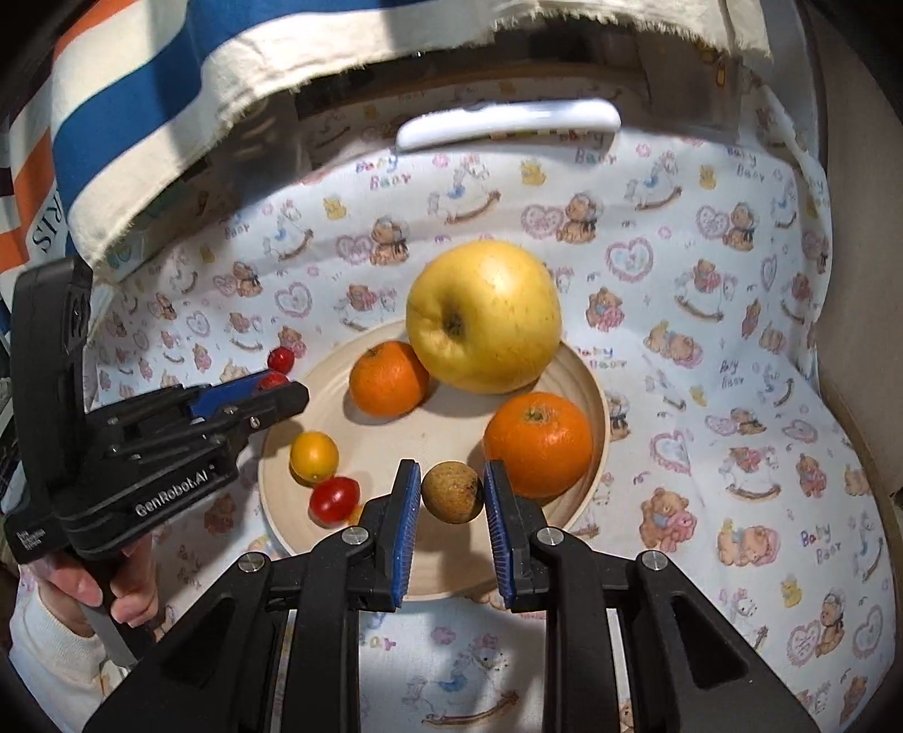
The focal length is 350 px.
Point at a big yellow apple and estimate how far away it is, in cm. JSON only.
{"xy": [484, 311], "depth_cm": 15.4}
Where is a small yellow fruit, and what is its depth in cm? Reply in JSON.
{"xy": [315, 451], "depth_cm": 17.6}
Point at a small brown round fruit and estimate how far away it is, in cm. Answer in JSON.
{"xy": [452, 487], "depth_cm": 11.3}
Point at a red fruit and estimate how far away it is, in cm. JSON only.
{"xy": [280, 360], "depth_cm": 27.2}
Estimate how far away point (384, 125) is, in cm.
25.2
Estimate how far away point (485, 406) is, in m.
0.20
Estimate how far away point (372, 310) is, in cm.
26.5
